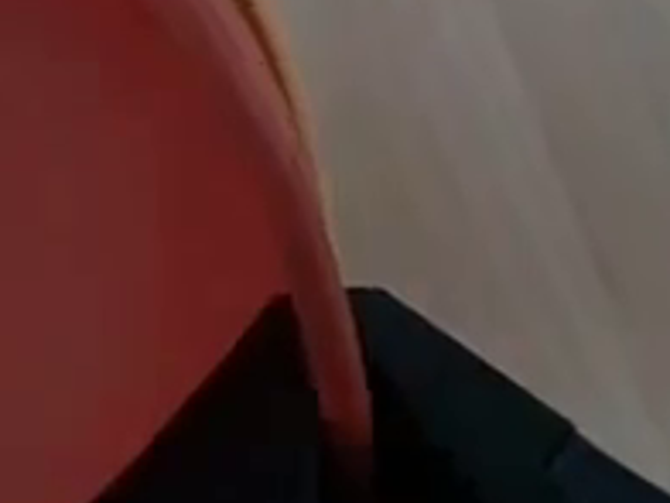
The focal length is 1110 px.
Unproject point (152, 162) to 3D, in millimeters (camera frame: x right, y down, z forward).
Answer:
(-18, -9, 108)

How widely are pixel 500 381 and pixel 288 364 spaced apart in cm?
1.5

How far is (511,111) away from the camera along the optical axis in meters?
0.188

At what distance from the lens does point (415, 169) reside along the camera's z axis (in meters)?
0.189

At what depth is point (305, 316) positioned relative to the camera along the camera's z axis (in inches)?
3.18

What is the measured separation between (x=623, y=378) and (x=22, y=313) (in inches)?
4.27

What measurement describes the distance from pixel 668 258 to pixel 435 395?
0.391 ft

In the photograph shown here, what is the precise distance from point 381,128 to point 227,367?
10.9 cm

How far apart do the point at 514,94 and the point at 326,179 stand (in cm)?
3.4

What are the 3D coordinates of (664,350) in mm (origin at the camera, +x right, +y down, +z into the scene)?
(53, 16, 190)

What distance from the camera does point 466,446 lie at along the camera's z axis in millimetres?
72

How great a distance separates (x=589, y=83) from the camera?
188 millimetres

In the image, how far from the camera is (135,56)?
0.104m

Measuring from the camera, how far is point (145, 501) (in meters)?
0.065

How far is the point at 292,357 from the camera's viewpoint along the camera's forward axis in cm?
8.6

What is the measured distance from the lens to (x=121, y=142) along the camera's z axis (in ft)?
0.355

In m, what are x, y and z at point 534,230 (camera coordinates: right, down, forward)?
(0.032, -0.004, 0.189)
